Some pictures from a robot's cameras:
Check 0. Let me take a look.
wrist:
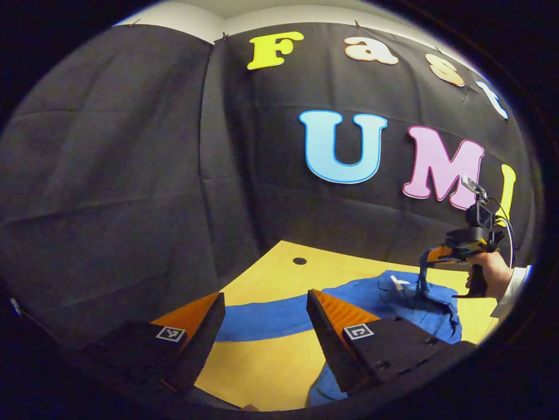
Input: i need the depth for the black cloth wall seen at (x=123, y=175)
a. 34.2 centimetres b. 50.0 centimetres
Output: b.
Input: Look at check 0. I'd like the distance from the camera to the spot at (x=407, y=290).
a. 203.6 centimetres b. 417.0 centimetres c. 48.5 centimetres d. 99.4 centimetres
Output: c.
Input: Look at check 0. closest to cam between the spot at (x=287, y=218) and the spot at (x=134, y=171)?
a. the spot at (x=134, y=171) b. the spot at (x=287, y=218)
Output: a.
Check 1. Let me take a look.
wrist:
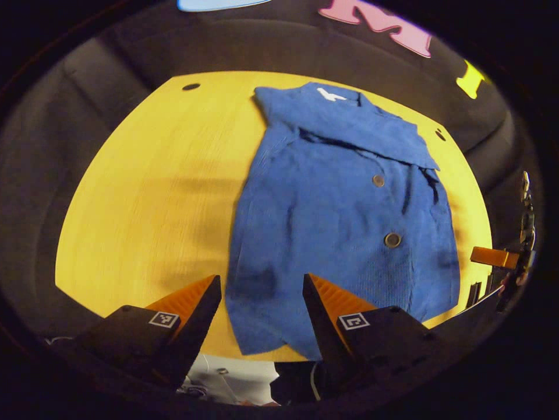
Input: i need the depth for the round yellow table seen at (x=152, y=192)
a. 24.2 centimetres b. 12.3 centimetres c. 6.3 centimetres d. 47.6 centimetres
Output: a.
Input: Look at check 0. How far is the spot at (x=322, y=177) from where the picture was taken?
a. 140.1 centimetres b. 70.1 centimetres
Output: b.
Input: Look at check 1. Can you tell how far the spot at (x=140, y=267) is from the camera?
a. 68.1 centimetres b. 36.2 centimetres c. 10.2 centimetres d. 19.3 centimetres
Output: d.
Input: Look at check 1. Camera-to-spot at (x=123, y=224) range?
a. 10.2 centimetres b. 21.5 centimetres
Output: b.
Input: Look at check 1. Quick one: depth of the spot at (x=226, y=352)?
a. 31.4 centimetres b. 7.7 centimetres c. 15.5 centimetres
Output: c.
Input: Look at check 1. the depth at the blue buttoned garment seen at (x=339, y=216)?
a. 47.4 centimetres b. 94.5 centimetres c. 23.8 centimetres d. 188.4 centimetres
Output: c.
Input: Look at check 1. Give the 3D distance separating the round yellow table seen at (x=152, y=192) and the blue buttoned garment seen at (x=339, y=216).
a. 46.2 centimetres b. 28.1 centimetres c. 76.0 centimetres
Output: b.
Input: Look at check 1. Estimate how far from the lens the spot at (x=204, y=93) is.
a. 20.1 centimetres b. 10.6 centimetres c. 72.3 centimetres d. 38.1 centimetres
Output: d.
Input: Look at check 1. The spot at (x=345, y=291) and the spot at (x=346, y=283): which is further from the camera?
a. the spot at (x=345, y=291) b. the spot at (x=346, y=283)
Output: b.
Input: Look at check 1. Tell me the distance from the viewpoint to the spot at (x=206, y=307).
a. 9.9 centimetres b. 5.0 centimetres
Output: a.
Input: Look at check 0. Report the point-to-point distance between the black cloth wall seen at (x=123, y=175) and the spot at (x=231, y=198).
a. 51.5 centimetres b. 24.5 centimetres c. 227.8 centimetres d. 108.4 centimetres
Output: a.
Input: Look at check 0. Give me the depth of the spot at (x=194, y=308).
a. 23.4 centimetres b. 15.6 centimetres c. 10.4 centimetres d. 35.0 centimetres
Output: c.
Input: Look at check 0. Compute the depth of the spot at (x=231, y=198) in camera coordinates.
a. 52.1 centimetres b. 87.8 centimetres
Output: b.
